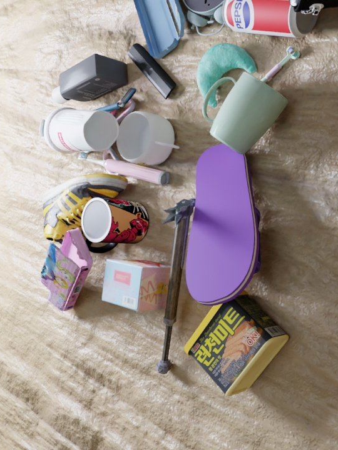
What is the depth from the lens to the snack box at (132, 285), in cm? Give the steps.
Opposite edges: (102, 285), (168, 285)
Actual size parallel to the image plane ≈ 11.6 cm
Size in the image = 168 − 102 = 66 px
Focal length ≈ 570 px
Depth = focal length × actual size / size in the image = 570 × 11.6 / 66 = 100.2 cm
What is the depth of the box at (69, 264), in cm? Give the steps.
Opposite edges: (81, 231), (50, 302)
Actual size parallel to the image plane ≈ 15.3 cm
Size in the image = √((81 − 50)² + (302 − 231)²) = 77 px
Depth = focal length × actual size / size in the image = 570 × 15.3 / 77 = 113.3 cm
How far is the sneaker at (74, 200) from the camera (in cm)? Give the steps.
Opposite edges: (46, 238), (121, 175)
Actual size parallel to the image plane ≈ 19.7 cm
Size in the image = √((121 − 46)² + (238 − 175)²) = 98 px
Depth = focal length × actual size / size in the image = 570 × 19.7 / 98 = 114.6 cm
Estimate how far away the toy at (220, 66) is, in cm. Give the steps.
Opposite edges: (199, 91), (245, 50)
Actual size parallel to the image plane ≈ 10.3 cm
Size in the image = √((245 − 199)² + (91 − 50)²) = 62 px
Depth = focal length × actual size / size in the image = 570 × 10.3 / 62 = 94.7 cm
